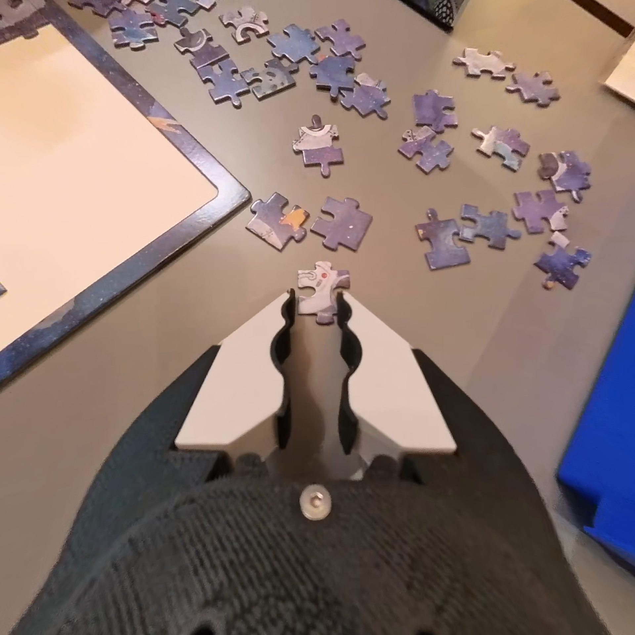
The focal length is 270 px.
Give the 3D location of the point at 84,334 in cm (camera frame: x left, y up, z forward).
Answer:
(12.6, -0.9, 14.4)

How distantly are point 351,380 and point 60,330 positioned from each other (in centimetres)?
15.9

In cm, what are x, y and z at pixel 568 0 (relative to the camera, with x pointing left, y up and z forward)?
(-22.2, 28.1, 23.6)

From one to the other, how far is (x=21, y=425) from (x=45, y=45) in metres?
0.255

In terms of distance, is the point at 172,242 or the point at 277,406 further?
the point at 172,242

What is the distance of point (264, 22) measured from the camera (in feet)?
0.678

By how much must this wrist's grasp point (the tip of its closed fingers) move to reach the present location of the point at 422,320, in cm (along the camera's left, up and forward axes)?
(-6.2, -1.6, 0.5)

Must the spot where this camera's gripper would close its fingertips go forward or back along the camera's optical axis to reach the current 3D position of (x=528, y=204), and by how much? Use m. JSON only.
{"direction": "forward", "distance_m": 0.027}

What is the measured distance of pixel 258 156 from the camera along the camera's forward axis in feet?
0.585

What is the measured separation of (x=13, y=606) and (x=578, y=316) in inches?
12.58

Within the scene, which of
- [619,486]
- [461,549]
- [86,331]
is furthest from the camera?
[86,331]

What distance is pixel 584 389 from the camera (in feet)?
0.502

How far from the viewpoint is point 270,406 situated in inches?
2.85

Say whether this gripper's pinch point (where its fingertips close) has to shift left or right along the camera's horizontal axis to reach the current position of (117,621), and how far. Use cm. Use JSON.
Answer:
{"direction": "left", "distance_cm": 2.8}

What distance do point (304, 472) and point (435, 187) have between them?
0.193m

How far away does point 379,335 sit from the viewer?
0.100 metres

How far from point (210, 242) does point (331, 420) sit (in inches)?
4.93

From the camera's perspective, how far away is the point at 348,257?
0.164 m

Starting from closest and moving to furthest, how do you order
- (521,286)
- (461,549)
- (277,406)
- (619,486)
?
(461,549) < (277,406) < (619,486) < (521,286)

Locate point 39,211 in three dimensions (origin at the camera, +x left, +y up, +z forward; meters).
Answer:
(0.164, 0.063, 0.157)

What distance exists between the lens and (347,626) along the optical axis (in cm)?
3.7

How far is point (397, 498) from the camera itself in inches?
1.98

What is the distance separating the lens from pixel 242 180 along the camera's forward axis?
17.3cm

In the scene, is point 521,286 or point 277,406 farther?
point 521,286

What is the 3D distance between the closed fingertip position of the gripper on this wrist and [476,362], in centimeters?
10.0

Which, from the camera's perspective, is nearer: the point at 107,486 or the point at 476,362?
the point at 107,486

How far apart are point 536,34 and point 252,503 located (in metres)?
0.377
